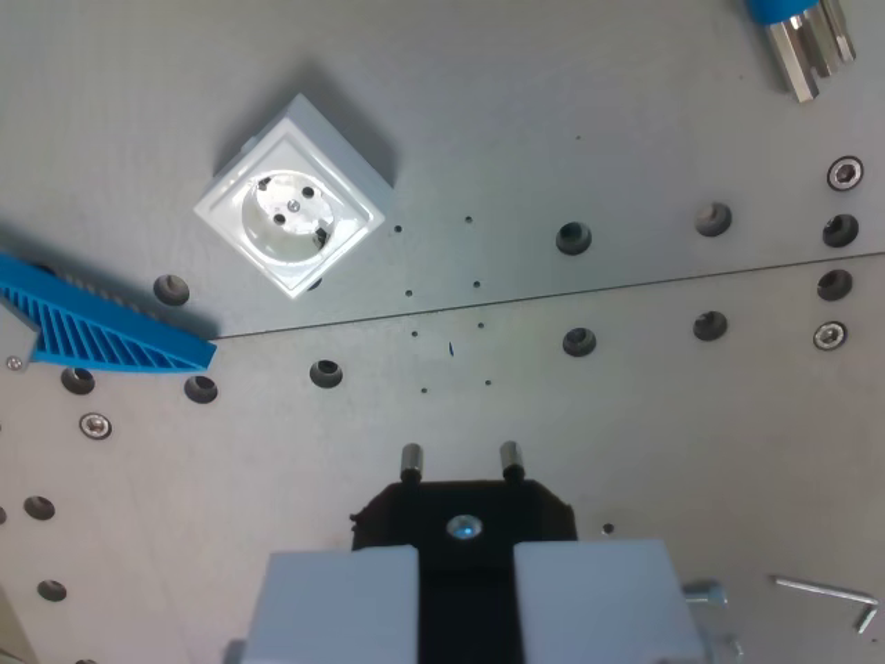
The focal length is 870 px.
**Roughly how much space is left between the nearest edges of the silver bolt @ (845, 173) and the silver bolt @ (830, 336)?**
roughly 2.8 inches

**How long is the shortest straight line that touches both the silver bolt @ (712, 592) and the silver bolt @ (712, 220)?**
roughly 8.9 inches

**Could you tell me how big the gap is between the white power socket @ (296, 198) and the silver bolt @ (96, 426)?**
roughly 5.9 inches

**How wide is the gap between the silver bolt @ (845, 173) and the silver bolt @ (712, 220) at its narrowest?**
roughly 1.8 inches

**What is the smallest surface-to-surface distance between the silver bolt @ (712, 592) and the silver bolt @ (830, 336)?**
roughly 6.5 inches

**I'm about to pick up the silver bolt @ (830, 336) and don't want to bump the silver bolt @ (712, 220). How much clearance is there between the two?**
roughly 3.2 inches

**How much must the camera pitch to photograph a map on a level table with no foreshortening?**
roughly 27 degrees

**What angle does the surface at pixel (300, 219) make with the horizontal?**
roughly 4 degrees

